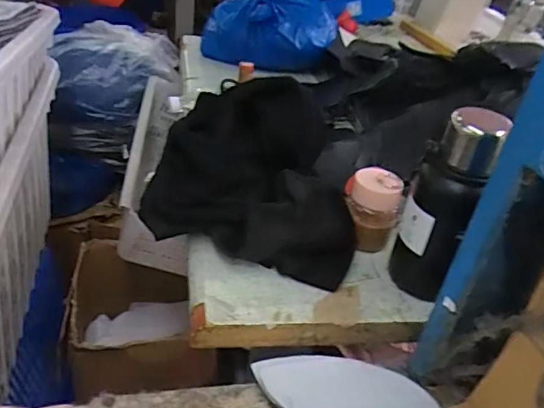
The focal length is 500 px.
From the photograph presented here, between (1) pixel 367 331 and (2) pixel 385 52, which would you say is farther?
(2) pixel 385 52

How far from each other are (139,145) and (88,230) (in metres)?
0.25

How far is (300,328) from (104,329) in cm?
79.0

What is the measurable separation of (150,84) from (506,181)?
99.6cm

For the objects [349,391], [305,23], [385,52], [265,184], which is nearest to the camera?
[349,391]

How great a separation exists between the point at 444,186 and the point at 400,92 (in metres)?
0.49

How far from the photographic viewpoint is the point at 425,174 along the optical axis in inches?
23.21

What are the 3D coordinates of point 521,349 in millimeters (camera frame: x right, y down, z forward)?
(251, 146, 513)

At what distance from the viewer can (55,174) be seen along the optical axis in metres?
1.28

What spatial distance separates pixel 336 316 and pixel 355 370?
0.210ft

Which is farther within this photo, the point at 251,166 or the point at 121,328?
the point at 121,328

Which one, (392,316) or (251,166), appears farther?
(251,166)

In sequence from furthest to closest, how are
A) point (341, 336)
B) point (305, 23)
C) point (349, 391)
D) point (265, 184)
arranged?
1. point (305, 23)
2. point (265, 184)
3. point (341, 336)
4. point (349, 391)

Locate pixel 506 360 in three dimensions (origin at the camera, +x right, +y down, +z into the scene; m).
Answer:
(0.241, 0.160, 0.525)

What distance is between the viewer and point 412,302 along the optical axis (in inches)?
25.31

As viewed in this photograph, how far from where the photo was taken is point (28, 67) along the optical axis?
825 millimetres

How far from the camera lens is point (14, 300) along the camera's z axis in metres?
0.81

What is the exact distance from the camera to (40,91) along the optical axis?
89.4 centimetres

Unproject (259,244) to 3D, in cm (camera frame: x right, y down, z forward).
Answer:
(-1.6, 5.1, 64.0)

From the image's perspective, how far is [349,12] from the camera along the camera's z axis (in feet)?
4.94

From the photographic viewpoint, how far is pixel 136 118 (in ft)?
4.13

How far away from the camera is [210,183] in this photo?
2.147 feet

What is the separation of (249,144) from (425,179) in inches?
9.50
